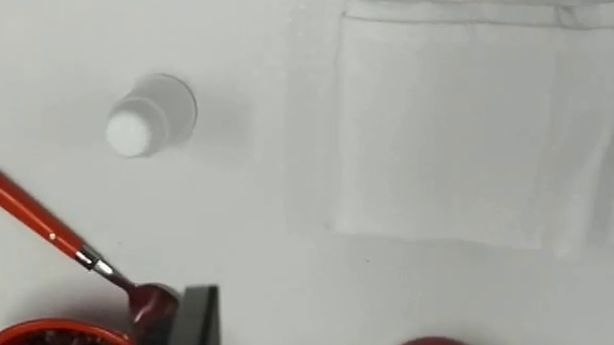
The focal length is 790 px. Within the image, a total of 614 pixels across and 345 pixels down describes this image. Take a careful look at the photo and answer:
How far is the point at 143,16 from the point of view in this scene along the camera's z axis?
19.21 inches

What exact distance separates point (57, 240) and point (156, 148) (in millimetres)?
138

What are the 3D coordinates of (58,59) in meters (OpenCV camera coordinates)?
(-0.159, -0.072, 0.503)

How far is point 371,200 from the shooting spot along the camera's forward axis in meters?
0.49

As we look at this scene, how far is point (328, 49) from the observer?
0.48 metres

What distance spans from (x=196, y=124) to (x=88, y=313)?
168mm

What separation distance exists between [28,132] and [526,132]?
1.044ft

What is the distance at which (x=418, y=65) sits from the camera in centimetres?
46.0

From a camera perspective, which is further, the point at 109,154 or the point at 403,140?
the point at 109,154

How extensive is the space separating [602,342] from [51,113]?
15.57 inches

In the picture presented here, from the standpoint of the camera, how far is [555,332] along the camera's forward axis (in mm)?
527

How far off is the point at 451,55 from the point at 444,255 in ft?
0.45

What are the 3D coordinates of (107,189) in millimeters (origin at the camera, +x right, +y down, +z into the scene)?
(-135, 11, 527)

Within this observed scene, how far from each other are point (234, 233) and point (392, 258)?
10.8cm

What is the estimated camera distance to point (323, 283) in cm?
53.3

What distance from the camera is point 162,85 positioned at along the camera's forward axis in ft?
1.57

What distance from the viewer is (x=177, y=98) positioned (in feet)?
1.57

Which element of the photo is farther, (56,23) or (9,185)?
(9,185)

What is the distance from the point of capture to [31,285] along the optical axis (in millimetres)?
557

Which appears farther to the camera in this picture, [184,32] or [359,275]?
[359,275]

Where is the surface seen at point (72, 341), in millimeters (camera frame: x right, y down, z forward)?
(-164, 118, 538)
